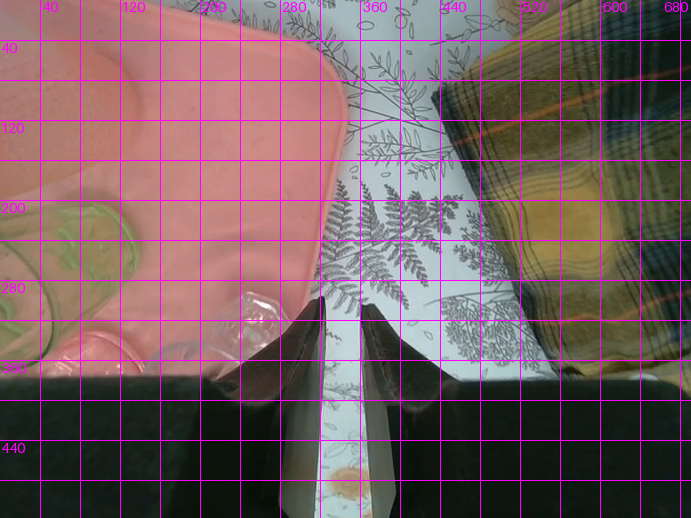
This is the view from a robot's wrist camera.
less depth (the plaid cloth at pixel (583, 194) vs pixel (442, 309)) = the plaid cloth at pixel (583, 194)
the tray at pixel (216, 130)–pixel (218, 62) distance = 3 centimeters
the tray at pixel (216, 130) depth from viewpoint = 22 centimeters
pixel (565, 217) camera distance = 18 centimeters
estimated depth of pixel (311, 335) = 11 centimeters
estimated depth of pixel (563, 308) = 20 centimeters
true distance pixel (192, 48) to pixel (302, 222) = 10 centimeters
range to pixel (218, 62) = 21 centimeters
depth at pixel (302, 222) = 23 centimeters
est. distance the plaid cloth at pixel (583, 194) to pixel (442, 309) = 10 centimeters
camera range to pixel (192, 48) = 21 centimeters
